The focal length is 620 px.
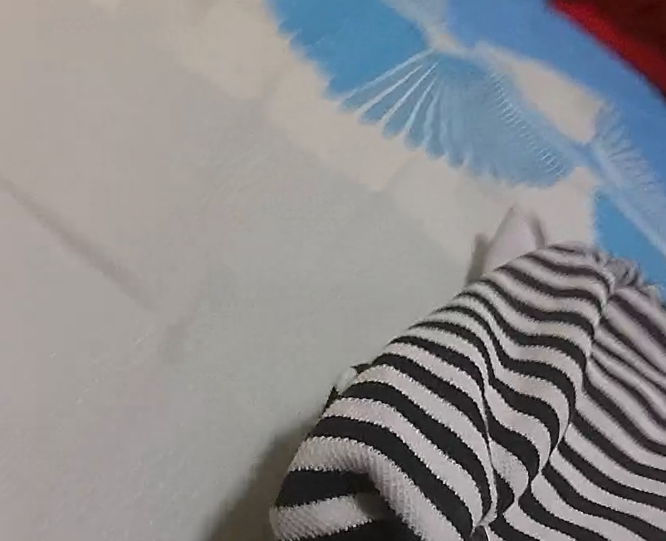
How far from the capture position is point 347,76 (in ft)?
1.258

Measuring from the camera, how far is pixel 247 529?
0.614 ft

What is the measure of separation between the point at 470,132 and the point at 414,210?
0.377 ft

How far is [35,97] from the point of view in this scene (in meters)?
0.263

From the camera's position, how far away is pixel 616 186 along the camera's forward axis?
0.491 meters

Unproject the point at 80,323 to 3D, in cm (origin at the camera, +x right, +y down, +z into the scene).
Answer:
(-9.1, 1.5, 20.9)

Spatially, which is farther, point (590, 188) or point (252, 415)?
point (590, 188)

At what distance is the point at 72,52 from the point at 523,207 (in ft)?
0.929

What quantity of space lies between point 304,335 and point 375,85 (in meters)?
0.210

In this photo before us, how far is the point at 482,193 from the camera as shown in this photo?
371 millimetres

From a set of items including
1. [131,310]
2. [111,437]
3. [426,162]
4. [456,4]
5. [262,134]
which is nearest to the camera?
[111,437]

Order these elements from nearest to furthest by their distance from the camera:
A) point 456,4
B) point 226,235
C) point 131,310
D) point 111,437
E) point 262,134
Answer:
1. point 111,437
2. point 131,310
3. point 226,235
4. point 262,134
5. point 456,4

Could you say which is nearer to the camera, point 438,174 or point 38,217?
point 38,217

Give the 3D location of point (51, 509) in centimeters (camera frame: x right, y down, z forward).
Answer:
(-8.9, 6.7, 16.5)

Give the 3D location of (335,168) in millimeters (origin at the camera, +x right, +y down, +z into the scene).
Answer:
(1, -54, 321)

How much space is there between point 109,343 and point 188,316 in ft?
0.110

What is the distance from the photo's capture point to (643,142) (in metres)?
0.607

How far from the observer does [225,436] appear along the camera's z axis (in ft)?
0.673

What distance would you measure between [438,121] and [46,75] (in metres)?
0.244

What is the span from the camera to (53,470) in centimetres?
17.3

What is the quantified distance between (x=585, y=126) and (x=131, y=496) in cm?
49.8

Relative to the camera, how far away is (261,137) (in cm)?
31.1

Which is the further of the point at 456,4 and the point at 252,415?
the point at 456,4
